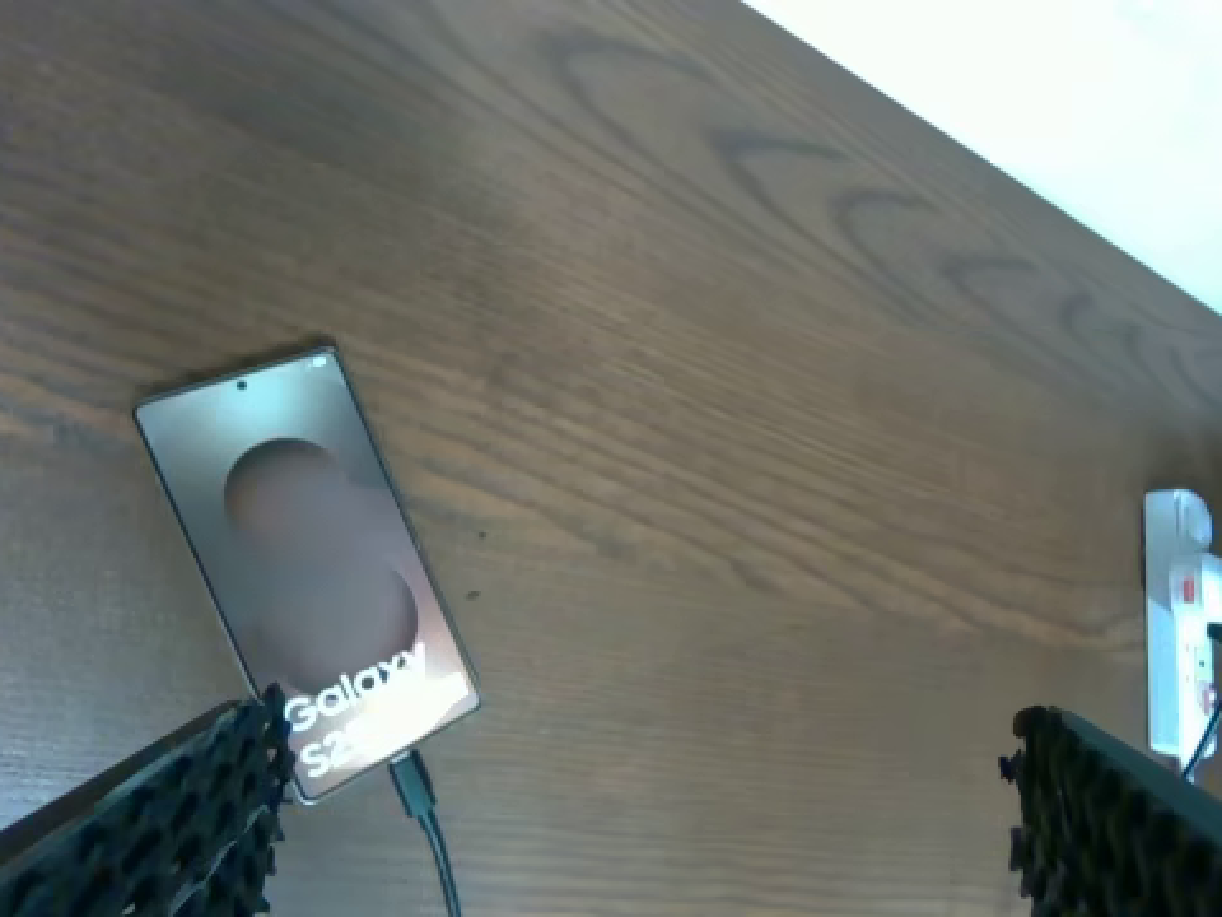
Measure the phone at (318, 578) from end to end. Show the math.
Actual size ≈ 16.1 cm
Endpoints: (231, 375), (394, 754)
Size in the image = sqrt((394 - 231)^2 + (754 - 375)^2) = 413 px
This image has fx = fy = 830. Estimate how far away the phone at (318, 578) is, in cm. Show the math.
Distance from the camera = focal length * actual size / size in the image = 830 * 16.1 / 413 = 32.4 cm
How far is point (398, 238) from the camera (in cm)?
36.8
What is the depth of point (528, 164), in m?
0.41
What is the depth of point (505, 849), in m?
0.36
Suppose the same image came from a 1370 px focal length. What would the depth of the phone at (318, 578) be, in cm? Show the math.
Distance from the camera = focal length * actual size / size in the image = 1370 * 16.1 / 413 = 53.4 cm
